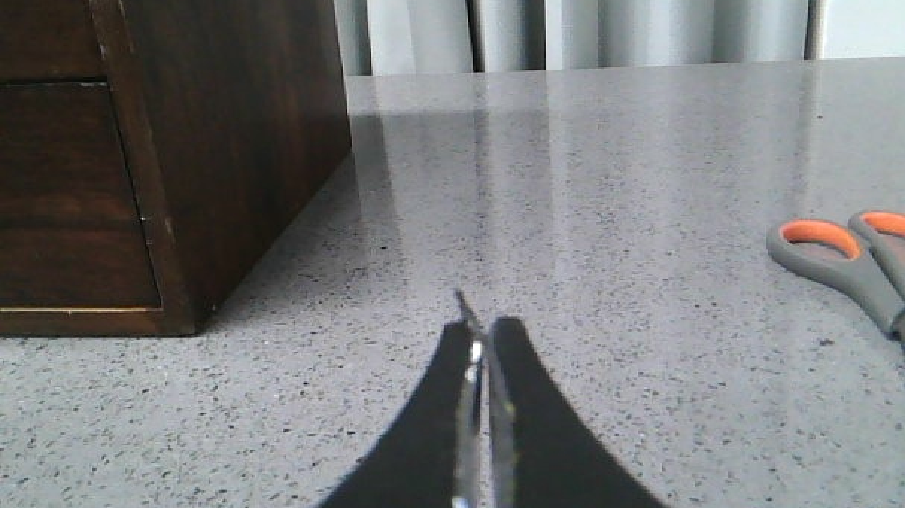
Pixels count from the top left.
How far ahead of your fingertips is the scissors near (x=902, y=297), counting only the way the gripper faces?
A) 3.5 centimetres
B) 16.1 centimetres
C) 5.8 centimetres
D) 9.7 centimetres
B)
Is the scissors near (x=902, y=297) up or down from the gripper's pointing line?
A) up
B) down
B)
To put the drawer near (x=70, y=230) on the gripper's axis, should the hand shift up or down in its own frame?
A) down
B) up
A)
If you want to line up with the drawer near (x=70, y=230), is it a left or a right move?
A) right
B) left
B)
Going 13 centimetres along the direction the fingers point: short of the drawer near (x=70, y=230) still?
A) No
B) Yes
B)
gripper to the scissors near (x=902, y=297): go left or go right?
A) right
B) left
A)
